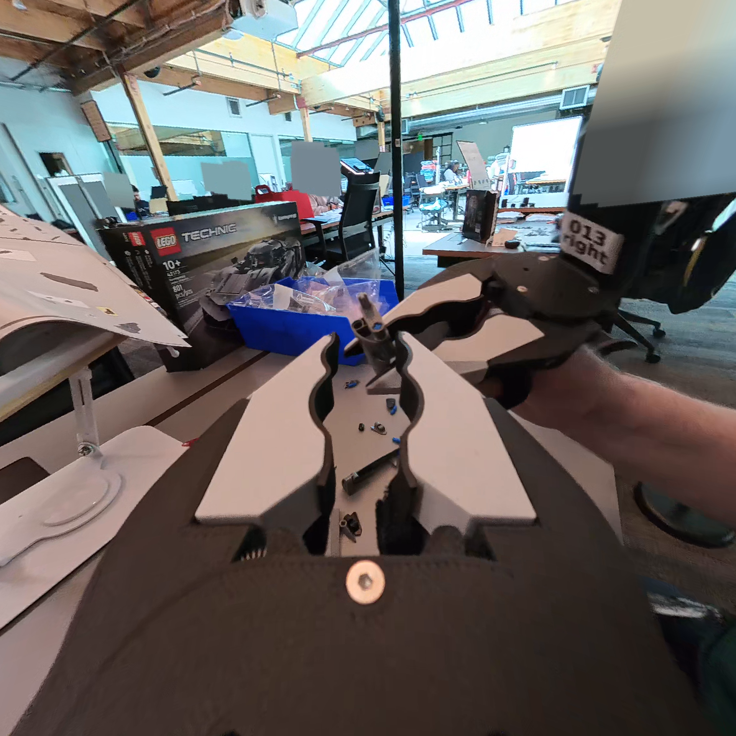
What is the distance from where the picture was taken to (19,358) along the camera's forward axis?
10.28 inches

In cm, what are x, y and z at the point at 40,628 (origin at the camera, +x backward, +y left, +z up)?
(-25.2, 26.7, -21.3)

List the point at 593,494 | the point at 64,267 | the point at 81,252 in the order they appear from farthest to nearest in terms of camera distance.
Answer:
1. the point at 81,252
2. the point at 64,267
3. the point at 593,494

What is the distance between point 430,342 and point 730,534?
1405mm

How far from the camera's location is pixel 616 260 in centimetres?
17.6

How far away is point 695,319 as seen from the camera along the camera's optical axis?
2188mm

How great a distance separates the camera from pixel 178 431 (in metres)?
0.454

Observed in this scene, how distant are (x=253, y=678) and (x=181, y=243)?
62.4cm

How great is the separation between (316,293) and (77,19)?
23.618 feet

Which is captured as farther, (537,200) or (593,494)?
(537,200)

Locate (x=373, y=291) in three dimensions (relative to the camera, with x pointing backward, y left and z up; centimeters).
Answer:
(-63.5, -1.2, 15.7)

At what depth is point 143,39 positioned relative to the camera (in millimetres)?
4536

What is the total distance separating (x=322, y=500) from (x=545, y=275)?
0.655ft

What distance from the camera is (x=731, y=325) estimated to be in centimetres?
208.8

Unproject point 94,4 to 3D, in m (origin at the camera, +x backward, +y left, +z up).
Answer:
(-3.926, 3.472, 4.622)

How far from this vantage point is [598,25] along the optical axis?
428.8 cm

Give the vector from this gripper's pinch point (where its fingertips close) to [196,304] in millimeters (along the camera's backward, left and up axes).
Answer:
(-418, 316, 101)

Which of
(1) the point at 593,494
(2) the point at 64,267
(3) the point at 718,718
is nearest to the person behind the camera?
(3) the point at 718,718

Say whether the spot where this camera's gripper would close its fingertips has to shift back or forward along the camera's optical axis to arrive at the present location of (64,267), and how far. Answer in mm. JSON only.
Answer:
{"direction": "forward", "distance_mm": 227}

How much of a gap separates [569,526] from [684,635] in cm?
31.0

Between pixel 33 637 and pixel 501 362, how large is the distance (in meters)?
0.411

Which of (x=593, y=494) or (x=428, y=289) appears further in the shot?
(x=593, y=494)

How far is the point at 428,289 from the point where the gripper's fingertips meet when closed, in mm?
71

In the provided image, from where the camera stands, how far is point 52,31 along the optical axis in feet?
13.819

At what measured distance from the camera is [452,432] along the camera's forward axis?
0.082m

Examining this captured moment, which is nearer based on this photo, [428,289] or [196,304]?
[428,289]

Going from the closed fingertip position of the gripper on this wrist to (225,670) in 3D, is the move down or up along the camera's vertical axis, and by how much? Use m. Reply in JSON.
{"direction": "down", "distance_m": 0.055}
